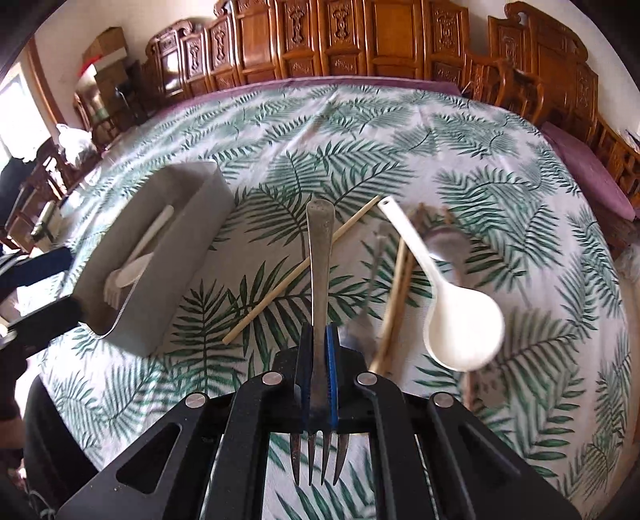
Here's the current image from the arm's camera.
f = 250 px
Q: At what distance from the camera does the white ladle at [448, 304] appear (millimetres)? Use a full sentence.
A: From where the picture was taken, the white ladle at [448, 304] is about 161 mm away.
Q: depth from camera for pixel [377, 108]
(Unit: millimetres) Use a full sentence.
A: The image puts pixel [377, 108] at a depth of 372 mm.
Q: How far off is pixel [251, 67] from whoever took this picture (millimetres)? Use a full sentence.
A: The estimated depth of pixel [251, 67] from the camera is 963 mm.
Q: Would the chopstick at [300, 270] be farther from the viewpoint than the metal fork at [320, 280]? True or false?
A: true
